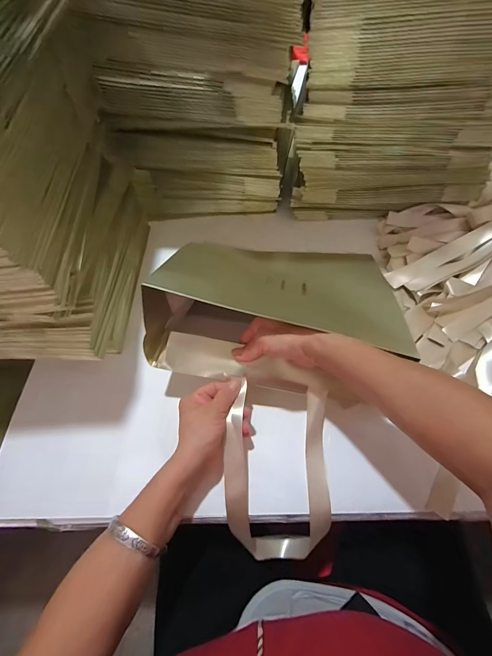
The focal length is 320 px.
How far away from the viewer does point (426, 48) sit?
40.0cm

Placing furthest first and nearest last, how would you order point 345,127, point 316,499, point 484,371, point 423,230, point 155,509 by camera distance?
point 423,230 > point 345,127 > point 484,371 > point 316,499 > point 155,509

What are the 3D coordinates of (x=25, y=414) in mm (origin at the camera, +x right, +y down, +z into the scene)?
(-320, 126, 460)

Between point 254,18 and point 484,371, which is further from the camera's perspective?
point 484,371

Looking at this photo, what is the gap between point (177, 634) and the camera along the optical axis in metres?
0.402

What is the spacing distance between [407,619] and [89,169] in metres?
0.648

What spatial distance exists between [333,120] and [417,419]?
44.0cm

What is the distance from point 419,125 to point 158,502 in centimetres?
61.2

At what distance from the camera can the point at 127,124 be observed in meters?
0.492

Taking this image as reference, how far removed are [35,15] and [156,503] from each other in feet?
1.619

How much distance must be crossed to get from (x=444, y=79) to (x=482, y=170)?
0.167m

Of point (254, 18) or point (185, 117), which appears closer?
point (254, 18)

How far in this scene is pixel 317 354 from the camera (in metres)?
0.344

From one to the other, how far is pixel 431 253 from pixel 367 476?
367 millimetres

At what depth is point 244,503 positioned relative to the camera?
14.39 inches

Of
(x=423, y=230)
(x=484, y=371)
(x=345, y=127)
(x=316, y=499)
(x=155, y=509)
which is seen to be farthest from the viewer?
(x=423, y=230)

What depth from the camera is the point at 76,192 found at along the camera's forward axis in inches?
14.28

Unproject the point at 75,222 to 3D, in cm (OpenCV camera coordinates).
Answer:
(-19.1, -11.9, 35.6)

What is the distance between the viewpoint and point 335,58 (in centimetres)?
42.1

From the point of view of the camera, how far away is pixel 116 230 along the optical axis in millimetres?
486

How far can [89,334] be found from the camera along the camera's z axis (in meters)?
0.410

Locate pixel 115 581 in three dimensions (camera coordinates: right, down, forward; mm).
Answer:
(-119, 231, 290)
